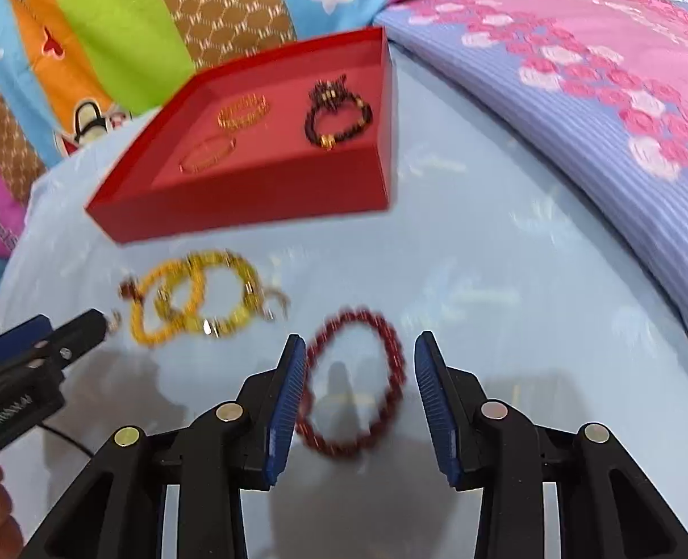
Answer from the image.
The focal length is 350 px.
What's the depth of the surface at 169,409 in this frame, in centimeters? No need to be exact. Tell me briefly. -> Maybe 17 centimeters.
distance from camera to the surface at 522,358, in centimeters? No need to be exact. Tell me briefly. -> Looks like 14 centimeters.
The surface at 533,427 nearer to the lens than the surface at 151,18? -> yep
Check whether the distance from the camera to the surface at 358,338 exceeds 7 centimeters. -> yep
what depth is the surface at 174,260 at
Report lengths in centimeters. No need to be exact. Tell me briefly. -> That's 24 centimeters.
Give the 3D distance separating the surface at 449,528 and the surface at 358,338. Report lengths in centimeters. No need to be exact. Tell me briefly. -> About 10 centimeters apart.
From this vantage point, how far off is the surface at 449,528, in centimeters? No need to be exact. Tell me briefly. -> It's 11 centimeters away.
